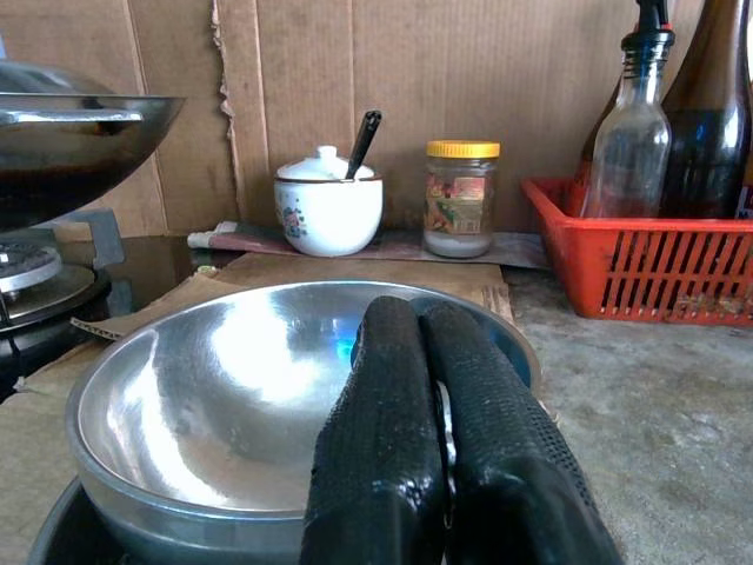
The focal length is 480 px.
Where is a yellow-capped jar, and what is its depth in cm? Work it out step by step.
Pixel: (460, 197)
Edge pixels: (460, 257), (463, 140)
Apparent size = √((463 − 460)² + (257 − 140)²) = 117 px
True size ≈ 11.5 cm
Depth = focal length × true size ÷ apparent size = 480 × 11.5 ÷ 117 = 47.2 cm
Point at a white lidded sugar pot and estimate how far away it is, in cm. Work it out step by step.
Pixel: (326, 201)
Edge pixels: (328, 146), (328, 256)
Apparent size = 256 − 146 = 110 px
True size ≈ 11.8 cm
Depth = focal length × true size ÷ apparent size = 480 × 11.8 ÷ 110 = 51.5 cm
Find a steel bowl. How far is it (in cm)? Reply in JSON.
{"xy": [224, 400], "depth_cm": 19.9}
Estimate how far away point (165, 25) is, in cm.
57.3
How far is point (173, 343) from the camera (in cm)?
19.1
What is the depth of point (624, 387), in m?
0.27
